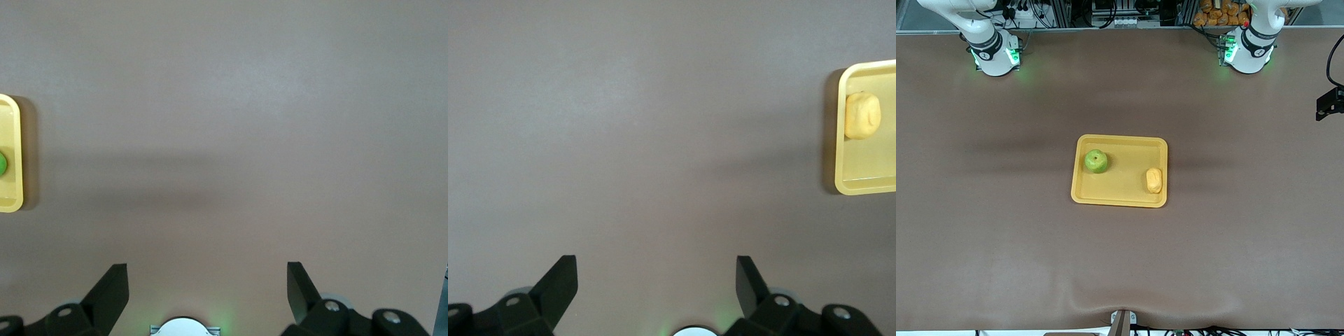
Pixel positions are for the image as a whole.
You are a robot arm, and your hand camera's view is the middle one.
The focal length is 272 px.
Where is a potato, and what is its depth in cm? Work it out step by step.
Pixel: (862, 116)
Edge pixels: (862, 92), (862, 138)
Apparent span = 138 - 92 = 46 px
Physical span: about 8.8 cm
Depth = focal length * physical span / apparent span = 272 * 8.8 / 46 = 52.0 cm
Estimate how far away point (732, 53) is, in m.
0.520
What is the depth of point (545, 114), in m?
0.556
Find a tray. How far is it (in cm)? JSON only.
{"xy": [868, 164], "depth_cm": 56.3}
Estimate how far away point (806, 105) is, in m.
0.537
